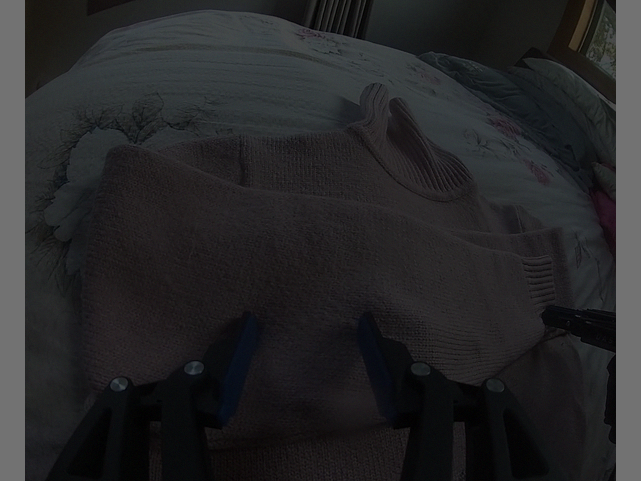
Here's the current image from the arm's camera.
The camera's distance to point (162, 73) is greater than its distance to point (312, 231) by 8.4 cm.
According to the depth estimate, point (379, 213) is 16.1 cm from the camera.
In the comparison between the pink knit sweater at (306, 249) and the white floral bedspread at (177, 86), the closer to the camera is the pink knit sweater.
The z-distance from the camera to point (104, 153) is 14.0 cm.
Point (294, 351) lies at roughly 10.7 cm from the camera.
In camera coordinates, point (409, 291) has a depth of 14.4 cm.
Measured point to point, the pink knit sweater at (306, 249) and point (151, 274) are 7.6 cm apart.
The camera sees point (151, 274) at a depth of 9.9 cm.
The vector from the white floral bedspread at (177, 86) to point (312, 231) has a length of 22.4 cm.
